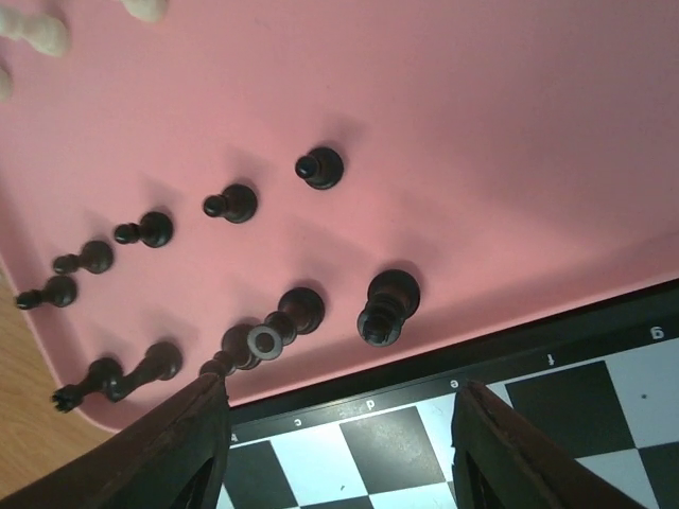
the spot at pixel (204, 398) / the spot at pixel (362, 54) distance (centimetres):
12.3
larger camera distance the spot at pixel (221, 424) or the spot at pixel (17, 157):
spot at pixel (17, 157)
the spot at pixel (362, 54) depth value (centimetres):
14.5
